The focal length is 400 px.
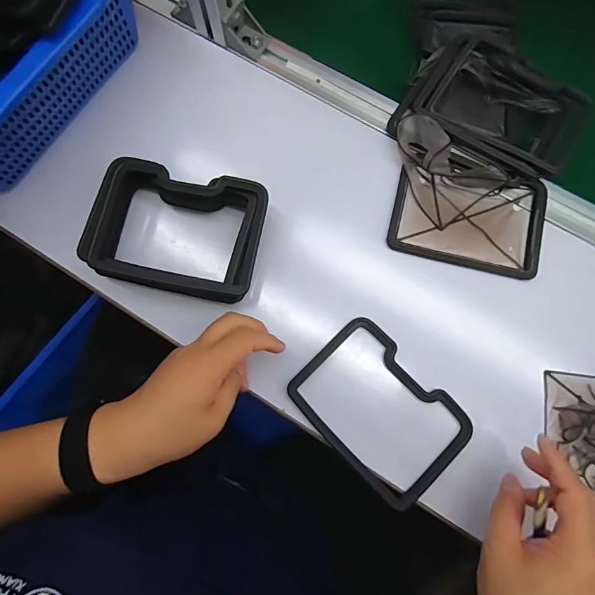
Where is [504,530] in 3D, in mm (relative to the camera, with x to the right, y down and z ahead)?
(149, 166, 319)

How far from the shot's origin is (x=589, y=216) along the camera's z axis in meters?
0.415

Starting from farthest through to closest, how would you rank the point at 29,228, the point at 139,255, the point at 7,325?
the point at 7,325, the point at 29,228, the point at 139,255

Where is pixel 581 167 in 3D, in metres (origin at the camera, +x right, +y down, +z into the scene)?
(0.796, -0.375, 1.120)

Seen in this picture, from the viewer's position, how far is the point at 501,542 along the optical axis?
314 mm

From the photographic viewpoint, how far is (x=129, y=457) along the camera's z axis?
0.294 meters

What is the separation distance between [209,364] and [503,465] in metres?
0.349

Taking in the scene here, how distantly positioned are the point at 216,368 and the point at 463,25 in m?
0.437

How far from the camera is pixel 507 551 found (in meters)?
0.309

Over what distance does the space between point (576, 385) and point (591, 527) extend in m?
0.137

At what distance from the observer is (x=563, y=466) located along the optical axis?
31.5cm

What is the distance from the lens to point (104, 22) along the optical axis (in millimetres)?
343

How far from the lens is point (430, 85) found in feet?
1.307

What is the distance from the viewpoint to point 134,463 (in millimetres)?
297

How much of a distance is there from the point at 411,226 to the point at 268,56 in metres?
0.252

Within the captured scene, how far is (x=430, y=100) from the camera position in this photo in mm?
403

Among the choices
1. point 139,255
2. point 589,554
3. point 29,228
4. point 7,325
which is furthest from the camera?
point 7,325

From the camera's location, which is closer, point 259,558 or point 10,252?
point 259,558

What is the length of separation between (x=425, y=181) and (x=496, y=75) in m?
0.132

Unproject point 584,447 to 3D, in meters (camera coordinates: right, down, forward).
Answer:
(0.258, 0.131, 0.390)

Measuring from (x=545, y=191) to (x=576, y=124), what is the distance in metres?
0.076

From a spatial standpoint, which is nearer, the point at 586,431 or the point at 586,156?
the point at 586,431

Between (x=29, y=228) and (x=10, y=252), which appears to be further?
(x=10, y=252)
